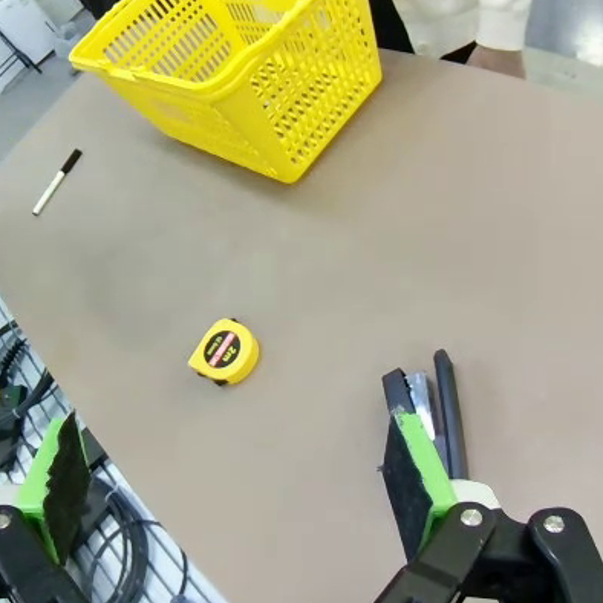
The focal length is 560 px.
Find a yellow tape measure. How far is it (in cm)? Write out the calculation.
Position in the image: (225, 355)
Edges: (211, 378), (244, 328)
Span in pixels = √((244 − 211)² + (378 − 328)²) = 60 px
Real span ≈ 5.6 cm
Depth = focal length × real span ÷ span in pixels = 560 × 5.6 ÷ 60 = 52.3 cm
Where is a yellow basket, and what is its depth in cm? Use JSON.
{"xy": [291, 60], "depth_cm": 51.7}
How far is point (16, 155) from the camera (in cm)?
107.8
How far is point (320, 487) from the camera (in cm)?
42.1
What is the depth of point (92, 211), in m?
0.805
